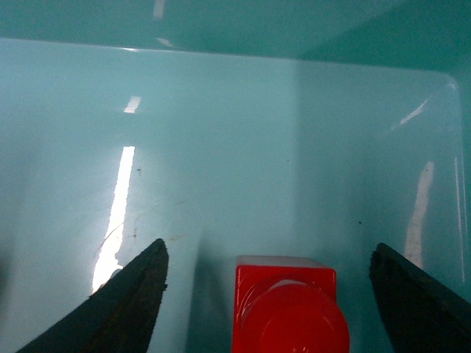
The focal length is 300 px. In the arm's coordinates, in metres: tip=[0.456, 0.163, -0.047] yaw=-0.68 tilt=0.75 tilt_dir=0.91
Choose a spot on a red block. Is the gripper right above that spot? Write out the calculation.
Red block: pixel (287, 312)
Where the gripper would land: (261, 251)
Offset right in the picture ≈ 0.004 m
Offset up in the picture ≈ -0.015 m
Picture right, in the arm's axes = (cos(yaw), sin(yaw)) = (cos(-0.68), sin(-0.68)) = (0.778, -0.629)
Picture up, in the arm's axes = (-sin(yaw), cos(yaw)) = (0.629, 0.778)
Move = offset right × picture right + offset up × picture up = 0.004 × (0.778, -0.629) + (-0.015) × (0.629, 0.778) = (-0.006, -0.014) m
New position = tip + move = (0.456, 0.163) + (-0.006, -0.014) = (0.450, 0.149) m
Length of the move = √((-0.006)² + (-0.014)²) = 0.015 m
Lined up (within 0.02 m)? 0.015 < 0.02, so yes
